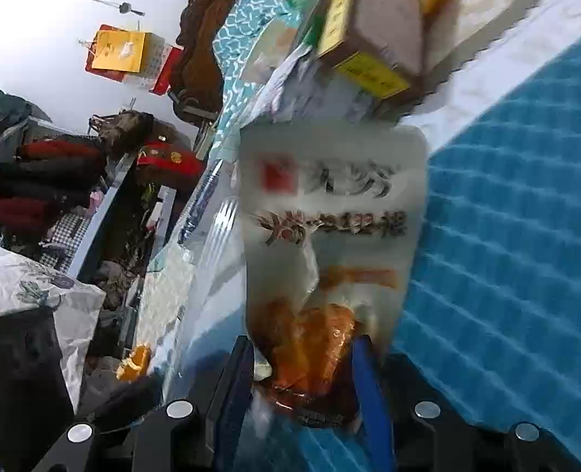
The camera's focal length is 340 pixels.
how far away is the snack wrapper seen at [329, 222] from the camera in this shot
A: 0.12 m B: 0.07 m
A
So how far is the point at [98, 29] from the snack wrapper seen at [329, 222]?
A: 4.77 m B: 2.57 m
B
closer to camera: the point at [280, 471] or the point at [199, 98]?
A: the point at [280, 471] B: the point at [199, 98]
A
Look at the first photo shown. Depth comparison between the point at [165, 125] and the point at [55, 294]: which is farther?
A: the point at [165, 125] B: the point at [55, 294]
A
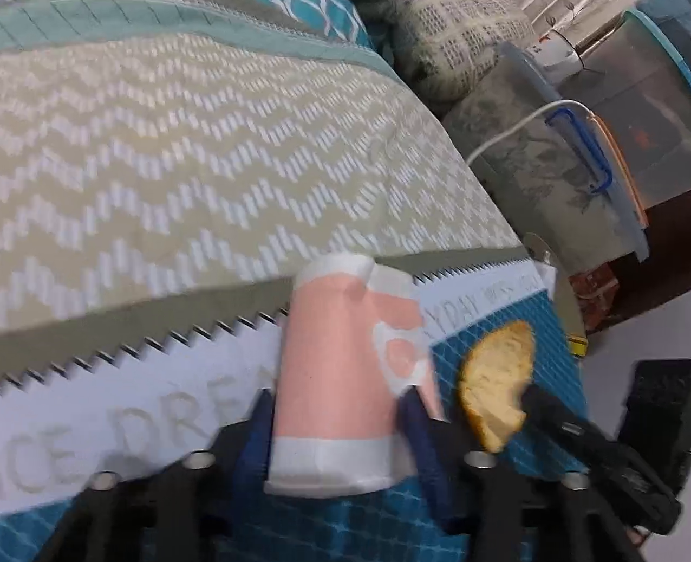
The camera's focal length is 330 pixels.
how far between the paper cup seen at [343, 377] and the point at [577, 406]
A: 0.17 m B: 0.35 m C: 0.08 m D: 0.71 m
B
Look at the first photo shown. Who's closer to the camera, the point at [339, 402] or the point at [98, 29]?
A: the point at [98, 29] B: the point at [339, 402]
B
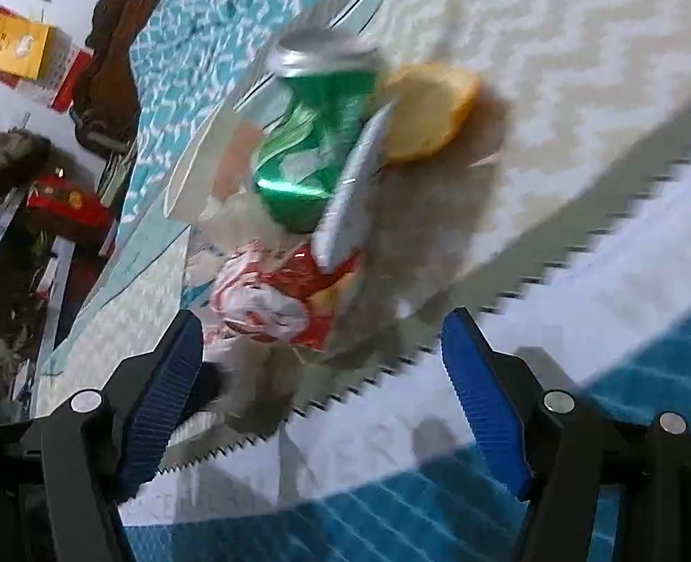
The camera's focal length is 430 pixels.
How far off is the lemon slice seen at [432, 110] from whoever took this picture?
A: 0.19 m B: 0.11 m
A
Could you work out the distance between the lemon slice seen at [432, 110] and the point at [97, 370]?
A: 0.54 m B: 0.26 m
A
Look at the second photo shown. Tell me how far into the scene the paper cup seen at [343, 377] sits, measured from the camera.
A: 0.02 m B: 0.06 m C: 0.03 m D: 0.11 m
D
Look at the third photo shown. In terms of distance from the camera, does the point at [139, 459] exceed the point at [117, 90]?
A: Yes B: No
B
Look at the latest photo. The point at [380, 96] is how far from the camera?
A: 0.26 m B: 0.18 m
B
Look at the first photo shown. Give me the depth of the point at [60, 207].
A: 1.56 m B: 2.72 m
A
